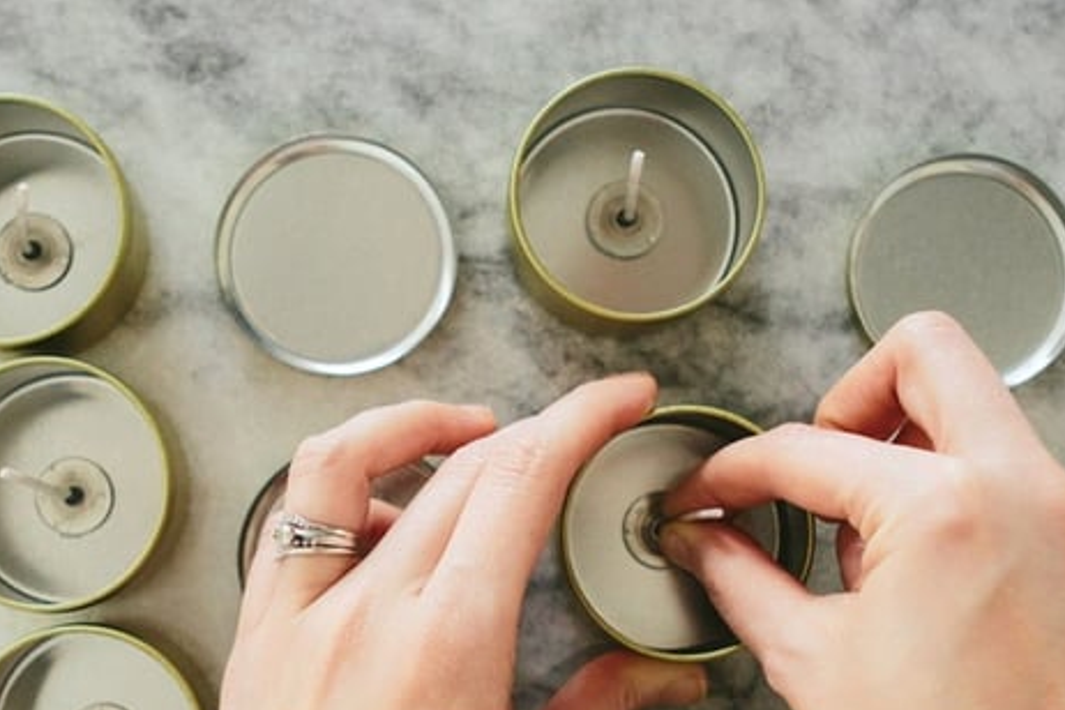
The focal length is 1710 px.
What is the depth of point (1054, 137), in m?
0.45
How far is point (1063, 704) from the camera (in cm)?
32.6
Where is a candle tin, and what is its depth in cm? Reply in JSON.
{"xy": [10, 224], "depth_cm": 42.8}
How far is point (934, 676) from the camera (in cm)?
32.6
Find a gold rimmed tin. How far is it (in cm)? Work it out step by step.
Pixel: (635, 524)
Opposite edges: (641, 653), (678, 404)
Apparent size = √((678 − 641)² + (653 − 404)²) = 252 px
Real size ≈ 6.0 cm
Distance from the camera = focal length × real size ÷ apparent size = 1710 × 6.0 ÷ 252 = 40.7 cm
